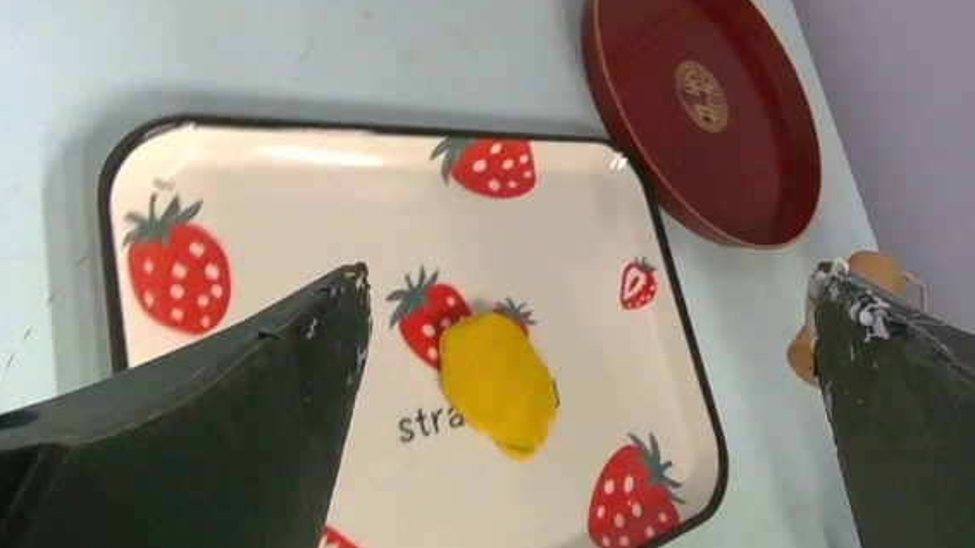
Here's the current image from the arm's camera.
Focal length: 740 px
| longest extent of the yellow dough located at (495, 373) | 8 cm |
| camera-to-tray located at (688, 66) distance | 68 cm |
